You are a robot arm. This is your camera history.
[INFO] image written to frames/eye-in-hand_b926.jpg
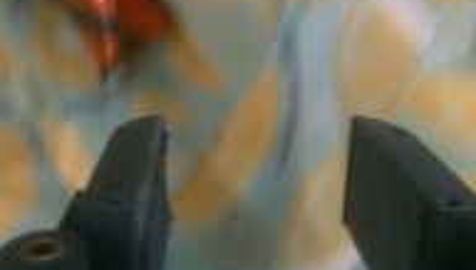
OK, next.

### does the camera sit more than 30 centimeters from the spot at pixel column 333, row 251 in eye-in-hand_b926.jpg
Nope.

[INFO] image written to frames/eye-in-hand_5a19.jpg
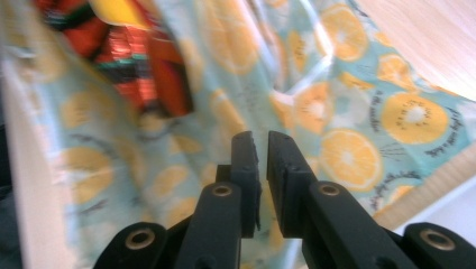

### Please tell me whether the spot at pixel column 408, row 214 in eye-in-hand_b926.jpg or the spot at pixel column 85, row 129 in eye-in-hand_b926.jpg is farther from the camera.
The spot at pixel column 85, row 129 in eye-in-hand_b926.jpg is more distant.

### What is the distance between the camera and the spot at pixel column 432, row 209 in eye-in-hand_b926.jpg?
It's roughly 7.4 centimeters from the lens.

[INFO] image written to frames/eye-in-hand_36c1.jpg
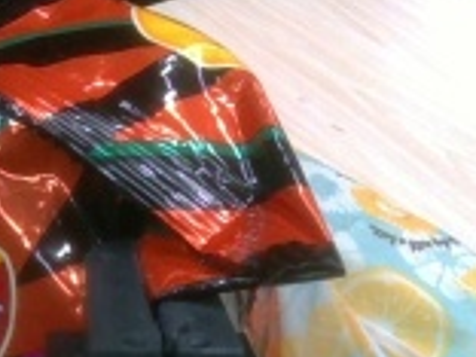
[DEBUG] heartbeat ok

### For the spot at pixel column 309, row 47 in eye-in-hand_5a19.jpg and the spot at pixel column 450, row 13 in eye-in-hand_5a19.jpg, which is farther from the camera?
The more distant is the spot at pixel column 450, row 13 in eye-in-hand_5a19.jpg.

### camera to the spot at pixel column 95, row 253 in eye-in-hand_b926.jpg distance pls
7.1 centimeters or so.

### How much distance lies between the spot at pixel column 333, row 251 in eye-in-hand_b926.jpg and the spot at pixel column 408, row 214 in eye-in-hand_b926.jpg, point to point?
Looks like 13.4 centimeters.

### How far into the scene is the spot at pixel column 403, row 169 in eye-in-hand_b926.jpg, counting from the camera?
The depth is 8.4 centimeters.

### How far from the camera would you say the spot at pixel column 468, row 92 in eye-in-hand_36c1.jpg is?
About 44.4 centimeters.

